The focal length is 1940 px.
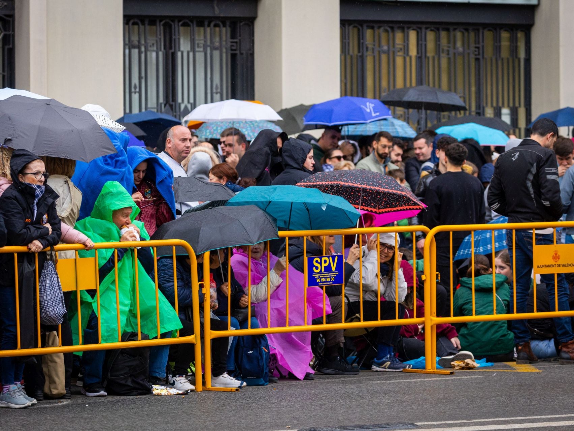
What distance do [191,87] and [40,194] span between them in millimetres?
20793

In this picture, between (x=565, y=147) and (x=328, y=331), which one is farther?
(x=565, y=147)

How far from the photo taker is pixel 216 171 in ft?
64.9

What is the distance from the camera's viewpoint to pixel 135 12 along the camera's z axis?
34.0 metres

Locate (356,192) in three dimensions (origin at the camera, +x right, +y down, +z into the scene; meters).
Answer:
(0.66, -0.21, 18.33)

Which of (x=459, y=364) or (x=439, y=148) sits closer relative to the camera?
(x=459, y=364)

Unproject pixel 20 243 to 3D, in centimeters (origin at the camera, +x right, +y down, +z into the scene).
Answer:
(-194, 21, 1415)

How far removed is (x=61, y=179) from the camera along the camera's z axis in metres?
15.6

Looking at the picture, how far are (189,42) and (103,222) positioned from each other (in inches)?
773

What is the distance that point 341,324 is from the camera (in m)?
16.9

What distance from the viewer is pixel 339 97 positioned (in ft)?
112

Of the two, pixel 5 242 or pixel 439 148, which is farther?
pixel 439 148

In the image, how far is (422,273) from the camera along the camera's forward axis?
18.9 metres

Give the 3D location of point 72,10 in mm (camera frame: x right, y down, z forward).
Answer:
(-3548, -3398, 32176)

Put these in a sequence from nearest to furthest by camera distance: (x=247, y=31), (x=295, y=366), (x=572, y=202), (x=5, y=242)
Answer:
(x=5, y=242), (x=295, y=366), (x=572, y=202), (x=247, y=31)

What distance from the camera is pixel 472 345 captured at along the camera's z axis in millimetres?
18647

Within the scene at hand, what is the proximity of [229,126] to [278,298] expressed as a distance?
1114 centimetres

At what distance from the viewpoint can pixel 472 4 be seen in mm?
37325

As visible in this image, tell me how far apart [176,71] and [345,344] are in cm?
1766

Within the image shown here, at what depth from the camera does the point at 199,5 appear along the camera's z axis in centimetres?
3465

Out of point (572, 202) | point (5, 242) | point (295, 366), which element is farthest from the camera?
point (572, 202)

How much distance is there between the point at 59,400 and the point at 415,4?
894 inches

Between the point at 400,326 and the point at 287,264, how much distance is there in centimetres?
188
